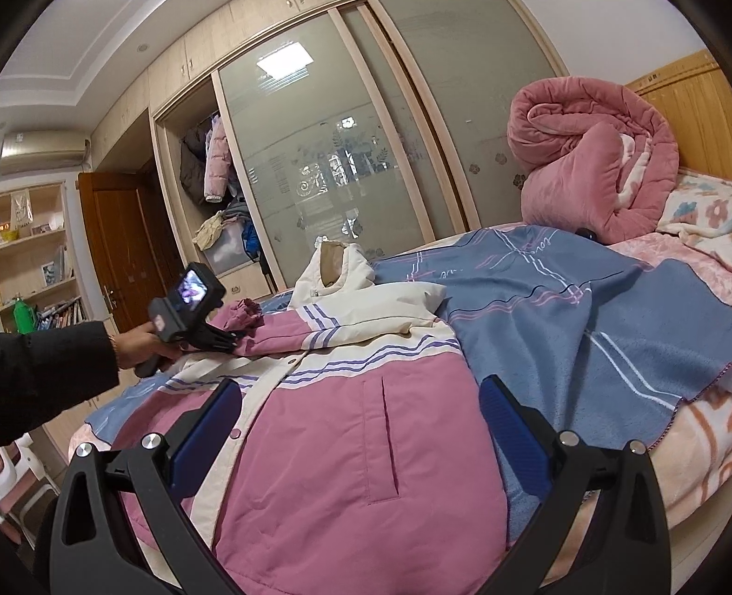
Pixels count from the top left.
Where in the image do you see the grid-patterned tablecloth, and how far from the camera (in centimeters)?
I can't spot any grid-patterned tablecloth.

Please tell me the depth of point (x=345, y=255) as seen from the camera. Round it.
Estimated at 80 cm.

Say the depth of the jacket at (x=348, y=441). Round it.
Its depth is about 23 cm.

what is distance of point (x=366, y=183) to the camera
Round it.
Maybe 128 cm.

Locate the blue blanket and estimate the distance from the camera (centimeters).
(x=575, y=320), 25 cm

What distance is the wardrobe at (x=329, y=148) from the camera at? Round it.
Close to 125 cm.

